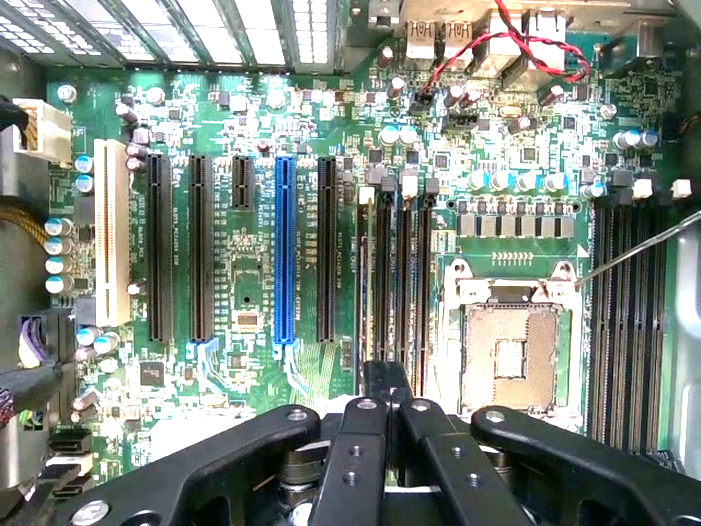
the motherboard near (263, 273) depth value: 21.6 cm.
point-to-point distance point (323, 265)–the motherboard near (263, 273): 3.2 cm.
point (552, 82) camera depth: 21.7 cm.
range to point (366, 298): 21.7 cm.
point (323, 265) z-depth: 20.7 cm.
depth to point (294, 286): 21.5 cm.
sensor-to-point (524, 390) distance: 22.4 cm.
